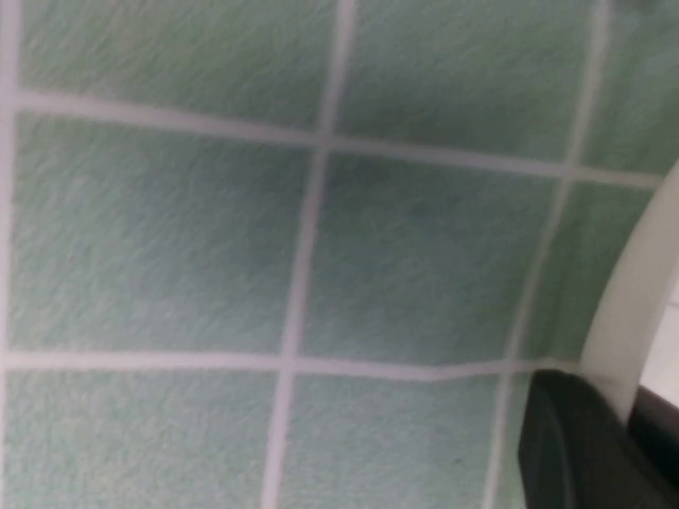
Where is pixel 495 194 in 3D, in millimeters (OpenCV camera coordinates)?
(29, -12, 114)

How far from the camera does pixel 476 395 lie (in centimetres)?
12.3

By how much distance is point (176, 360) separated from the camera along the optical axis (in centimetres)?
10.8

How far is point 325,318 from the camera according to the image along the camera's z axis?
112 millimetres

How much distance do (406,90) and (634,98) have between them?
4.3 cm

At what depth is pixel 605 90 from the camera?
0.114 meters

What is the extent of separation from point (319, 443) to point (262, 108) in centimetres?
6.0

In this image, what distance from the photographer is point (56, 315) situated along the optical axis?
10.2 cm

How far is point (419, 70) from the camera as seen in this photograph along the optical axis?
0.348ft

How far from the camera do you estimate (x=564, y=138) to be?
0.376 feet

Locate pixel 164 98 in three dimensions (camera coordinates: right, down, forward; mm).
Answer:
(-25, -25, 98)

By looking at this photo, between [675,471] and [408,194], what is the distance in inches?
2.23

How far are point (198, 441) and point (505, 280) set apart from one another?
0.062 m

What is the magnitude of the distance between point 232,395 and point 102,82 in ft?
0.180

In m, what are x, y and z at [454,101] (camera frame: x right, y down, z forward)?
(0.020, -0.027, 0.109)

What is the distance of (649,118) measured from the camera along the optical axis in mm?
118

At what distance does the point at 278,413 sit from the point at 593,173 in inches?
2.81

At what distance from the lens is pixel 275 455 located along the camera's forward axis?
0.382 feet
